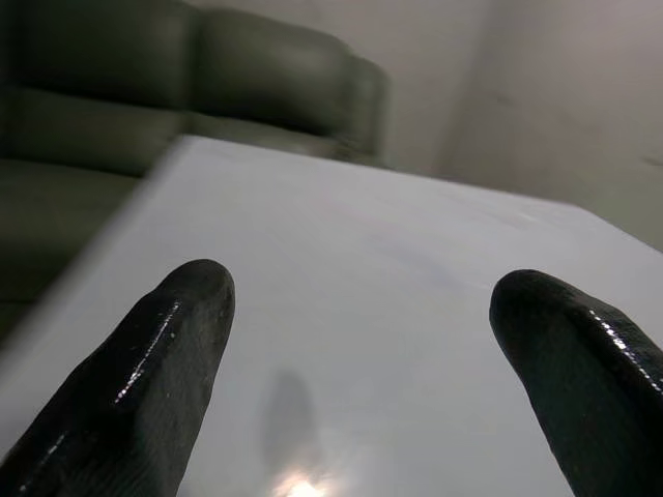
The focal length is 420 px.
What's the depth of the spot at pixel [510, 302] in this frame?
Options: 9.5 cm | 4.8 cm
9.5 cm
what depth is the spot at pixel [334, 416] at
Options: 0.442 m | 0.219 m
0.219 m
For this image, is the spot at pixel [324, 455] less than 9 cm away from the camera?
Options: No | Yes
No
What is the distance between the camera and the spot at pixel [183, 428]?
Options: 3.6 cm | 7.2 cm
7.2 cm
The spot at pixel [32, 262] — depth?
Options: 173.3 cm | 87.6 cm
87.6 cm
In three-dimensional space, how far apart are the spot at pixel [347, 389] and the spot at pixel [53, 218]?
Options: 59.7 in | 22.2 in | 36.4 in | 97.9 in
36.4 in
